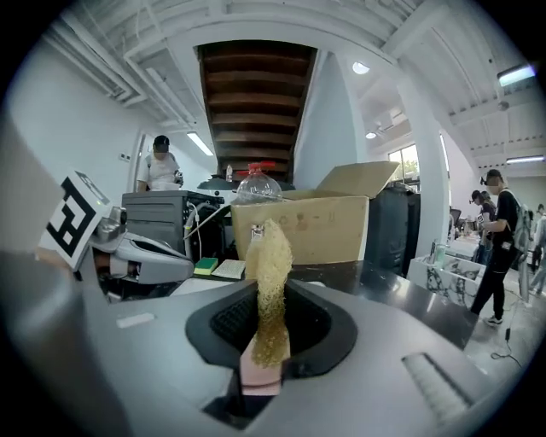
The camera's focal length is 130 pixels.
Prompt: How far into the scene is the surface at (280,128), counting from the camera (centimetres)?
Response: 162.0

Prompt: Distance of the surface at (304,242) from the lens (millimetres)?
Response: 474

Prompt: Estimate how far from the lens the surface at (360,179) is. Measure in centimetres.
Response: 57.6

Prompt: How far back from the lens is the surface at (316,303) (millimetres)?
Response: 60

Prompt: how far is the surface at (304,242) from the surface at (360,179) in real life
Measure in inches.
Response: 17.7

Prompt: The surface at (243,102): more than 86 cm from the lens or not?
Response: yes

